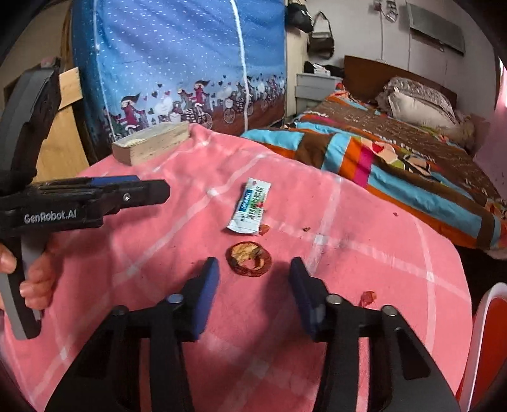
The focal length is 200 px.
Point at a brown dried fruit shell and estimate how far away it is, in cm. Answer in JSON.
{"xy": [259, 254], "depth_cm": 12.7}
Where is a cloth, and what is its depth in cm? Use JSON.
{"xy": [254, 358], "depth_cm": 7.4}
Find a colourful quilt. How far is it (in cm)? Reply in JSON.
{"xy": [407, 165], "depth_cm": 39.6}
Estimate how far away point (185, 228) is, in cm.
14.9
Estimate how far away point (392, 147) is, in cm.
57.8
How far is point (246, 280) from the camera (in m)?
0.113
